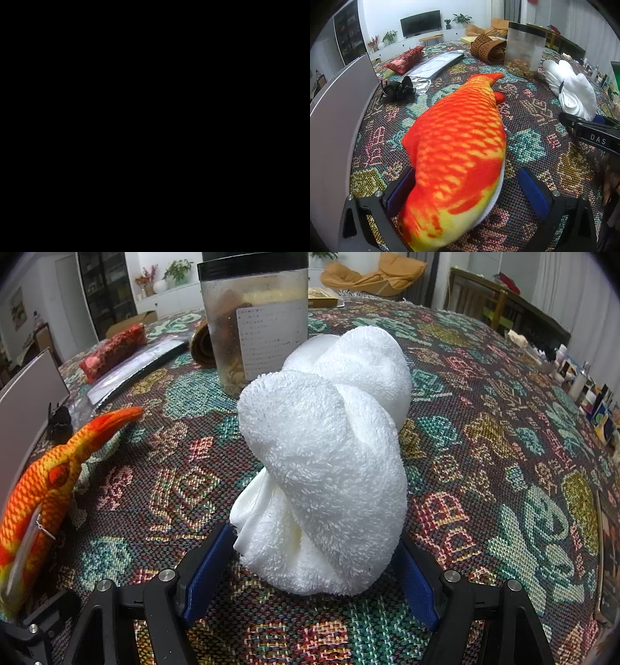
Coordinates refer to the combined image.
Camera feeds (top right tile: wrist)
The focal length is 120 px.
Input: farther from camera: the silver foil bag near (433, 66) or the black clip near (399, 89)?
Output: silver foil bag
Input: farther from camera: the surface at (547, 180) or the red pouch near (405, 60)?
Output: red pouch near (405, 60)
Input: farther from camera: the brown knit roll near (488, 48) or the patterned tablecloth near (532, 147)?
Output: brown knit roll
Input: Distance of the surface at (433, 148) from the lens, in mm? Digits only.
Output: 64
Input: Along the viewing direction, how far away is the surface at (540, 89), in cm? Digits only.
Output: 18.4
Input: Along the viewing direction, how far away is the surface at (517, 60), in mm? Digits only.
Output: 180
